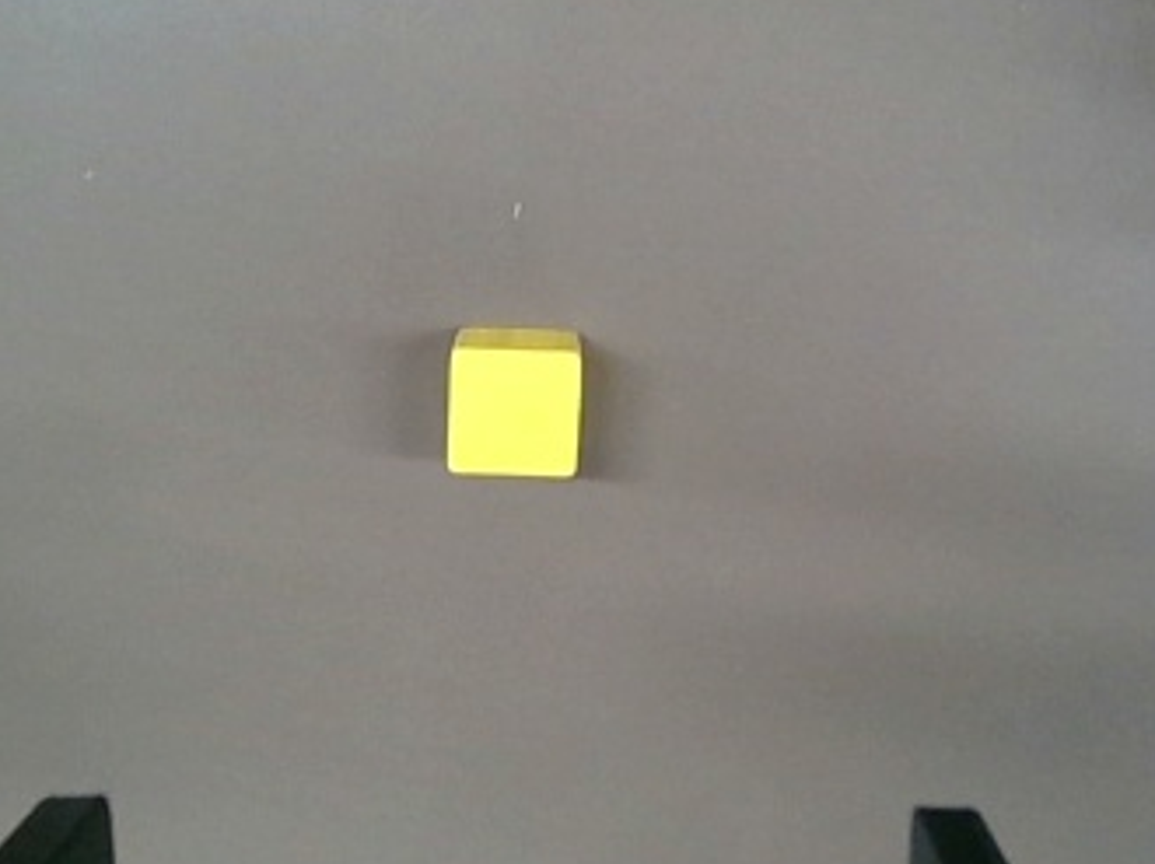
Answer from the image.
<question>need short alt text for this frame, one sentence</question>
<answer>A yellow block sits alone on a plain grey surface, with two dark gripper tips at the bottom edge.</answer>
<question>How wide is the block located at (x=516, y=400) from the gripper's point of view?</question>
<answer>5.3 centimetres.</answer>
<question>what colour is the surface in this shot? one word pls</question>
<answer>Grey</answer>
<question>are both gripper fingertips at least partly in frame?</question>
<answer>Yes, at the bottom corners.</answer>
